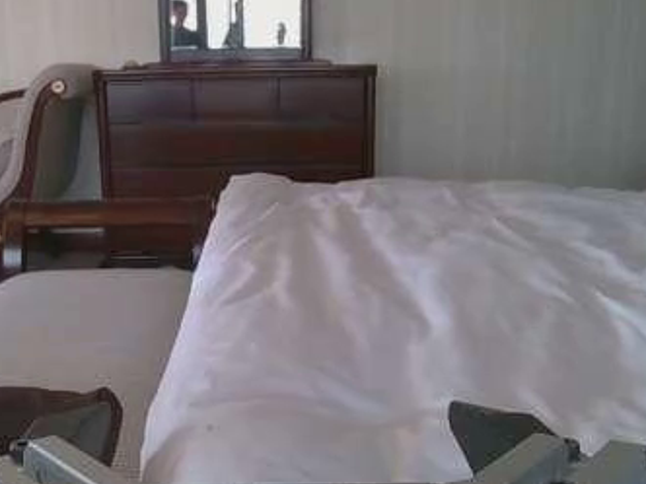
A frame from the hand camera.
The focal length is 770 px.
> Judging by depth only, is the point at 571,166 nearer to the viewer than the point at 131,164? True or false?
false
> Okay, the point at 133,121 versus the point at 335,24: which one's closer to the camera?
the point at 133,121
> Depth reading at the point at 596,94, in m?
about 3.74 m
